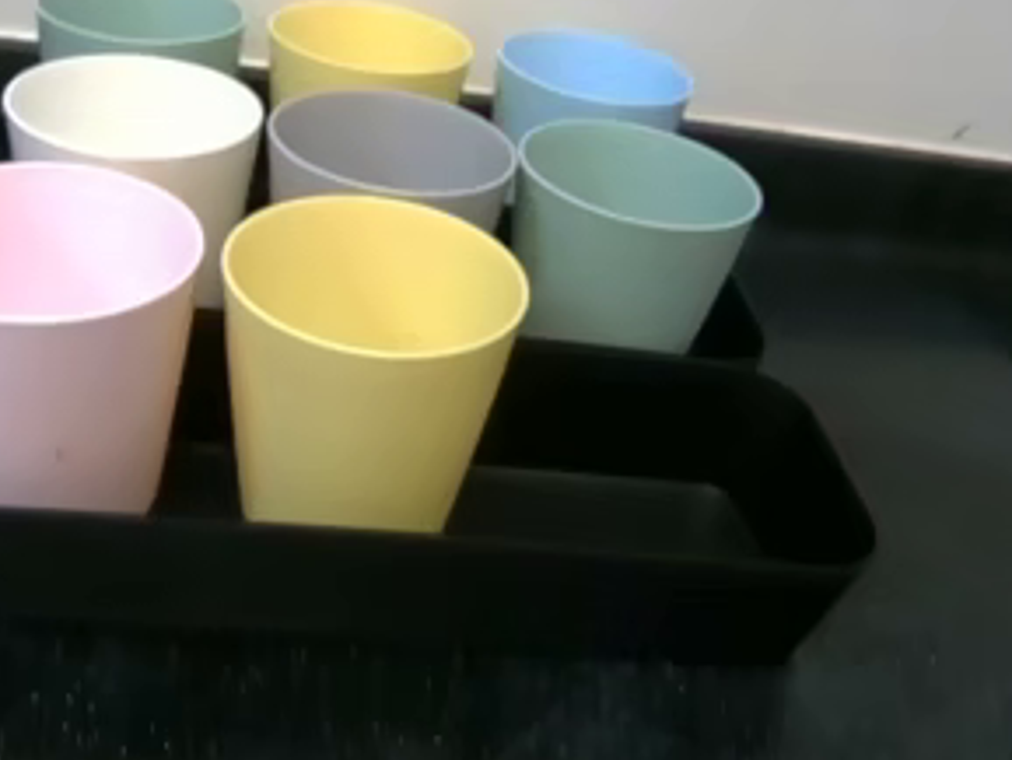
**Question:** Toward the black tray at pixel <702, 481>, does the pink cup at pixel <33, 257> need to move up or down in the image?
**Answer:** Down

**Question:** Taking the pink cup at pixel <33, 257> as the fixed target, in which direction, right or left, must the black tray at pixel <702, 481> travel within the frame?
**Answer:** Left

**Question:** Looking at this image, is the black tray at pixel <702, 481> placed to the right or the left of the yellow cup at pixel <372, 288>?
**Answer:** Right

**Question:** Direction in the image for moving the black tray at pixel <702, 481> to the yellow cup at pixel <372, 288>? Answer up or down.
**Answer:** Up

